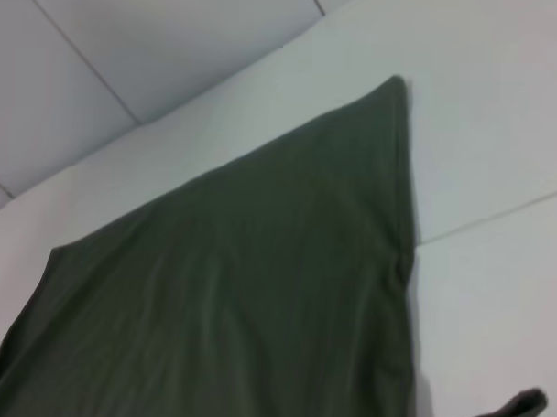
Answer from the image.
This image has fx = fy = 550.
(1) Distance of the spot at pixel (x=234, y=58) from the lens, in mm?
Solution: 913 mm
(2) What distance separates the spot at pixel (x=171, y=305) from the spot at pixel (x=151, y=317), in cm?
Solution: 2.3 cm
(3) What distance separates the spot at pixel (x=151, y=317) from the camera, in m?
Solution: 0.514 m
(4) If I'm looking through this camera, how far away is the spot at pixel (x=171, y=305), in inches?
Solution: 20.0 in
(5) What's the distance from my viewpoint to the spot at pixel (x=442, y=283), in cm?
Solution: 34.6 cm
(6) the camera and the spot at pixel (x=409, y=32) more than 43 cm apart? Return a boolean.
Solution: True
